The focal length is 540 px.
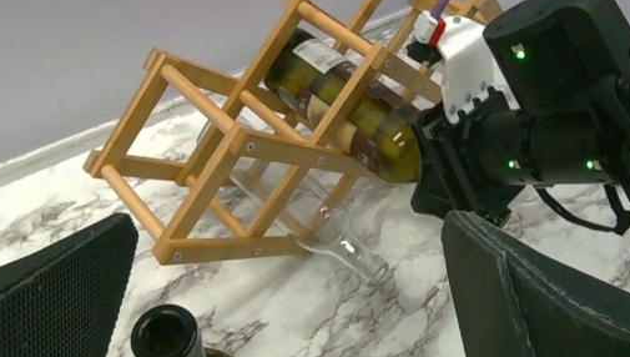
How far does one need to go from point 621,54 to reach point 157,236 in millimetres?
341

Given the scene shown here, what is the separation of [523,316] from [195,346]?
17.9cm

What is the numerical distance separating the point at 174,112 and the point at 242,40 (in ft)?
0.475

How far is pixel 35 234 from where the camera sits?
0.610 meters

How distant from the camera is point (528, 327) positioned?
96 millimetres

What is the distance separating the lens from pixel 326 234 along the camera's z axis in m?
0.606

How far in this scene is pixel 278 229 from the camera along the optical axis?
57.2cm

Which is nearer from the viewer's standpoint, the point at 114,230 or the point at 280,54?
the point at 114,230

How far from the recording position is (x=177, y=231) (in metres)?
0.421

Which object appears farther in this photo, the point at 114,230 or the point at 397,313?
the point at 397,313

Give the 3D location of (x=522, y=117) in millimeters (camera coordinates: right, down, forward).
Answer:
(143, -42, 372)

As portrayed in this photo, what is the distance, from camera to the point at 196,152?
549mm

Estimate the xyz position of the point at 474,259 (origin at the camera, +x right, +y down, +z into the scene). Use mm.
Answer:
(37, 18, 125)

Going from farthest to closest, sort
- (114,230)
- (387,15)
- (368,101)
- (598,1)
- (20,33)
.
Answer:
(387,15)
(20,33)
(368,101)
(598,1)
(114,230)

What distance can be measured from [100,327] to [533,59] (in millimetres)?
273

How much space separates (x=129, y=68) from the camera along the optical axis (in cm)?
69.1

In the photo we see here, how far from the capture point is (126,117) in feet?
1.503

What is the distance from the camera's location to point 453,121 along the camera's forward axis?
40.5 centimetres

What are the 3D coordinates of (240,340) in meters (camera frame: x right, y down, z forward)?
(-0.074, 0.160, 0.542)

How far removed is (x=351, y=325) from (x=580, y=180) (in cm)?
28.9

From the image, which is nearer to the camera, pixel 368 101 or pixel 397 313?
pixel 368 101

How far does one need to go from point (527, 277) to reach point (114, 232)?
95 millimetres

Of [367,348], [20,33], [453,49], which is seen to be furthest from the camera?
[20,33]
